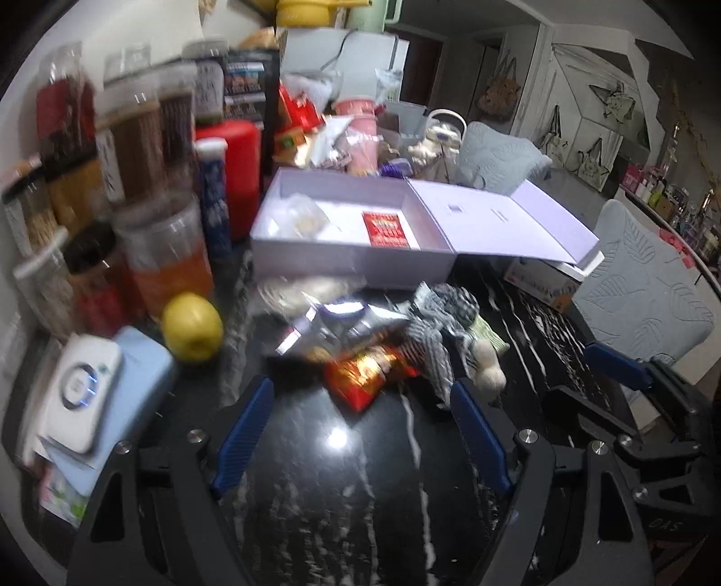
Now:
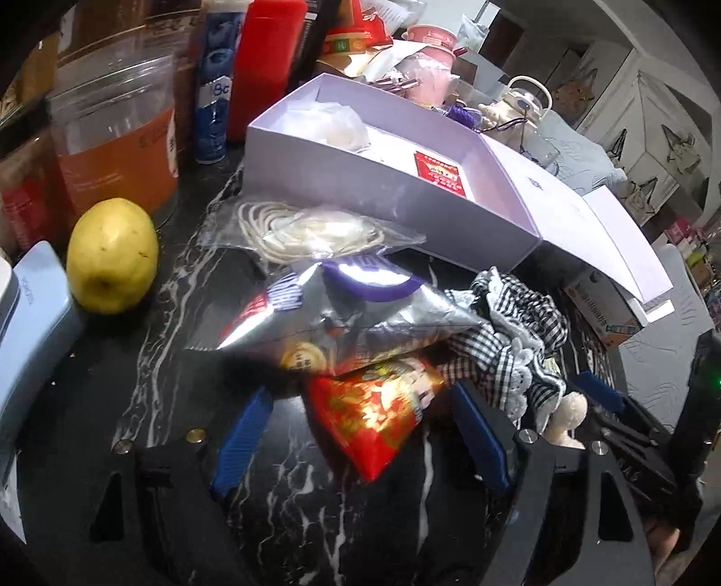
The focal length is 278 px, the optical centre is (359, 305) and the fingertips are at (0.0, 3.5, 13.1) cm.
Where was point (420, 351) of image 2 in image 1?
[381, 341]
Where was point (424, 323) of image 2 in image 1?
[376, 327]
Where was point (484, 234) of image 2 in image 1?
[416, 263]
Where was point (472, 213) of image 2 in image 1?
[401, 254]
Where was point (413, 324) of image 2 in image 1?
[371, 328]
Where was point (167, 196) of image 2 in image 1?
[210, 289]
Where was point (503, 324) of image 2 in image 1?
[427, 314]
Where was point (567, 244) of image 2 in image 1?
[484, 248]
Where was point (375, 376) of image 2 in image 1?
[357, 358]
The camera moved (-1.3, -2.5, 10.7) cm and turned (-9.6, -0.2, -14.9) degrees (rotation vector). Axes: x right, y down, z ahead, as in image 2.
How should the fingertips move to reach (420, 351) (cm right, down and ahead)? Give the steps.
In image 1: (381, 341)
Lens distortion: small
With the camera's turn undone = (381, 341) rotated by (9.6, 0.2, 14.9) degrees = (378, 299)
Disparity in y = 299 - 351 = -52 px
Pixels from centre = 299 - 305 = -6 px
Depth = (focal length * move down - pixels from centre * move ahead) / disparity = (278 * (-2.5) - (-6) * 10.7) / (-52) = (-695 - (-64.2)) / (-52) = -630.8 / (-52) = 12.1 cm
Right of the camera: about 2.8 cm
Down from the camera: about 2.1 cm
Offset = (right, down, depth) - fingertips = (2.8, 2.1, 12.1) - (0.0, 3.5, 13.1) = (2.8, -1.4, -1.0) cm
Would the fingertips close on that exact spot? maybe
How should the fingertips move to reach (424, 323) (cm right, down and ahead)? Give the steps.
In image 1: (376, 327)
Lens distortion: small
With the camera's turn undone = (376, 327) rotated by (9.6, 0.2, 14.9) degrees = (377, 285)
Disparity in x = 377 - 424 = -47 px
Pixels from centre = 377 - 359 = 18 px
Depth = (focal length * move right - pixels from centre * move ahead) / disparity = (278 * (-1.3) - 18 * 10.7) / (-47) = (-361.4 - 192.6) / (-47) = -554 / (-47) = 11.8 cm
Right of the camera = (x - centre x) * depth / focal length = (424 - 359) * 11.8 / 278 = 2.8 cm
Down from the camera = (y - centre y) * depth / focal length = (323 - 305) * 11.8 / 278 = 0.8 cm
Offset = (right, down, depth) - fingertips = (2.8, 0.8, 11.8) - (0.0, 3.5, 13.1) = (2.8, -2.7, -1.3) cm
Would the fingertips close on that exact spot? no
